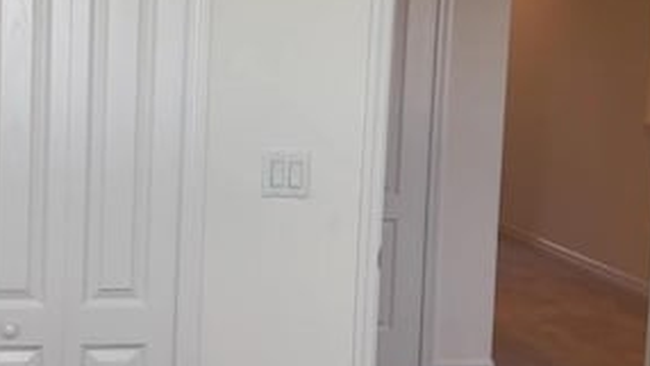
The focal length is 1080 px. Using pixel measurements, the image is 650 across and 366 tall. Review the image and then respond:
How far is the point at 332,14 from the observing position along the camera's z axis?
2.66 m

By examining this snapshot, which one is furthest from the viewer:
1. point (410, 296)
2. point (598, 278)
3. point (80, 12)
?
point (598, 278)

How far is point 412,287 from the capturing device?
4.87m

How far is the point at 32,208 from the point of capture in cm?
256

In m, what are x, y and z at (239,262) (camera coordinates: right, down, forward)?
(-0.21, 0.20, 2.69)

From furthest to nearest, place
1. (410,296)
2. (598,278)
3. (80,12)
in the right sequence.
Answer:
(598,278), (410,296), (80,12)

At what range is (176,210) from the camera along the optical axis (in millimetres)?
2634

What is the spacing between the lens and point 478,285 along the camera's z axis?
4.93 meters

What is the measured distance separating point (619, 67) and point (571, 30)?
0.65 metres

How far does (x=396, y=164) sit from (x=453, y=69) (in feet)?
1.60

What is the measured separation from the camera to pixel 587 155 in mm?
7221

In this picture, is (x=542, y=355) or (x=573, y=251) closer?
(x=542, y=355)

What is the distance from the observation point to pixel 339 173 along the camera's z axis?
2729mm

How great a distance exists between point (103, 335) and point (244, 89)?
699 millimetres

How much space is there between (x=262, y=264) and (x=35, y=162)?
2.03ft

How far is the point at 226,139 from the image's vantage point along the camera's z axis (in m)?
2.64

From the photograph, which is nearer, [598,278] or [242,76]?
[242,76]

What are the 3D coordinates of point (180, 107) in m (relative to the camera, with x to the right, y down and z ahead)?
(-0.35, -0.18, 2.60)

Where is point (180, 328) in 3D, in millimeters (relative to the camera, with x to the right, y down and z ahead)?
(-358, 361, 2666)

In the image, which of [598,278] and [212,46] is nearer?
[212,46]

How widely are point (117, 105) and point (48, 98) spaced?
16cm

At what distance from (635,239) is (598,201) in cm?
50

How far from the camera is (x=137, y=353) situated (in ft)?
8.75
